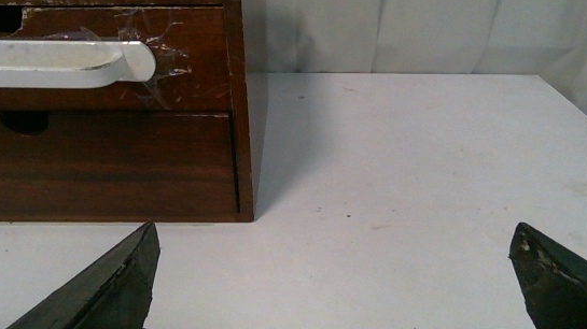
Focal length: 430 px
how far left or right do the fingers have to go to be in line with the drawer @ (18, 166)
Roughly is fine.
23 centimetres left.
Quick check: fingertips to the drawer @ (18, 166), along the approach axis, how far? Roughly is fine.
Approx. 22 centimetres.
